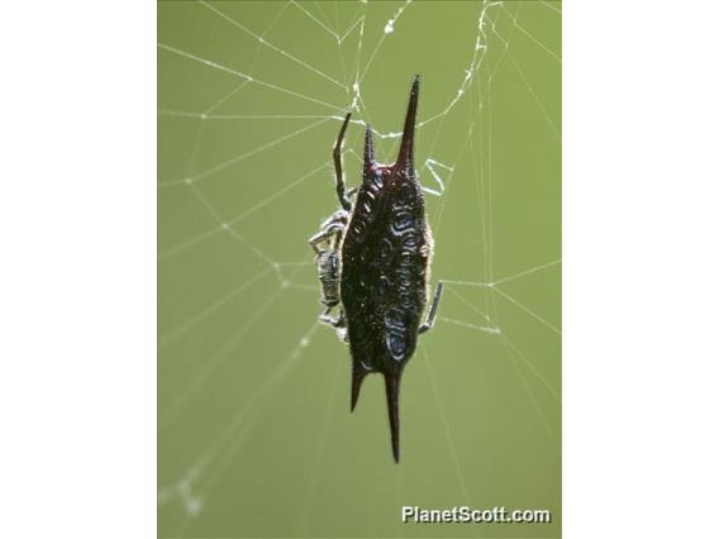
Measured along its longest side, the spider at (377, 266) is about 0.6 inches.
